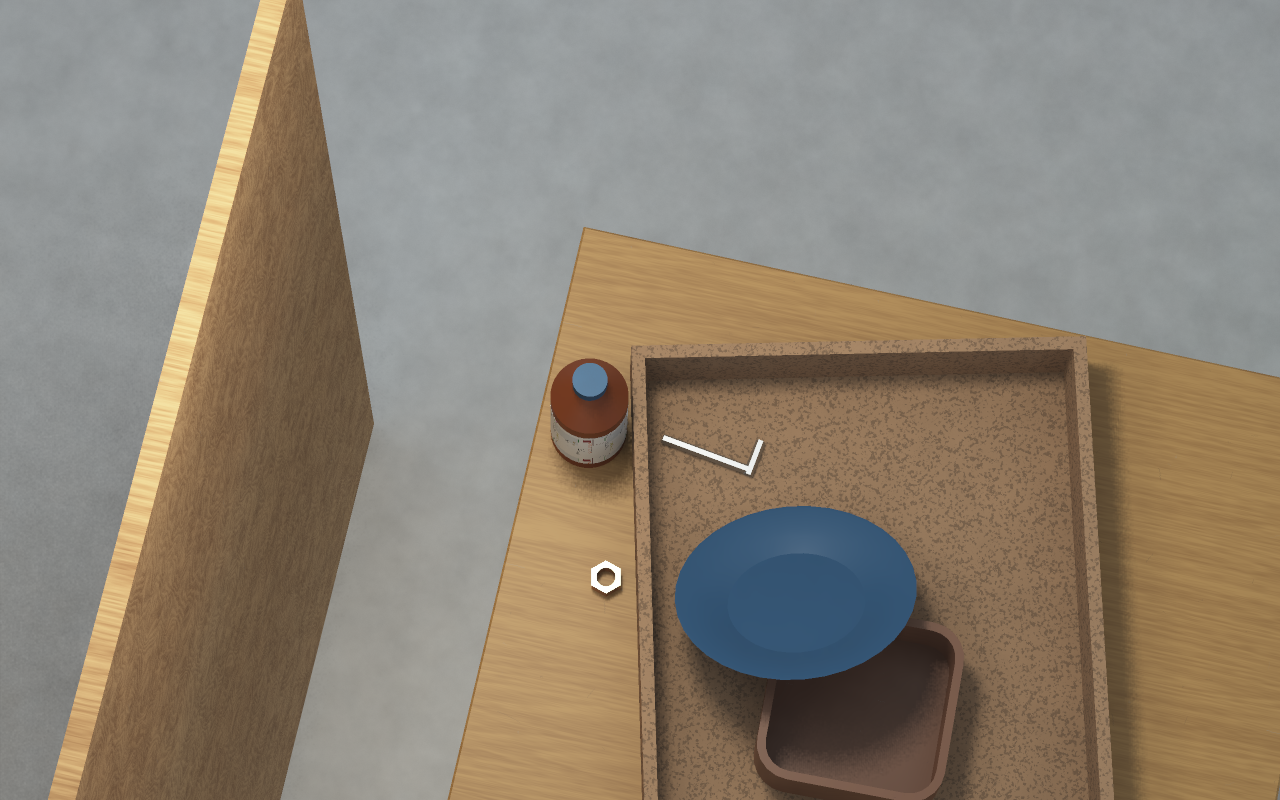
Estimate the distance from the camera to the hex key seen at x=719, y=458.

11.6ft

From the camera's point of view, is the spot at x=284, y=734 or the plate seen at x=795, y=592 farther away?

the spot at x=284, y=734

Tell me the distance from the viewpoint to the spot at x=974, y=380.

11.7ft

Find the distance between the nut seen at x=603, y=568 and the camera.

11.5ft

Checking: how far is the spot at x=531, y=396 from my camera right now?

14.7ft

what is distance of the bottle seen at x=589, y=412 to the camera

11.2ft

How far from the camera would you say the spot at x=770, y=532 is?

11.5ft

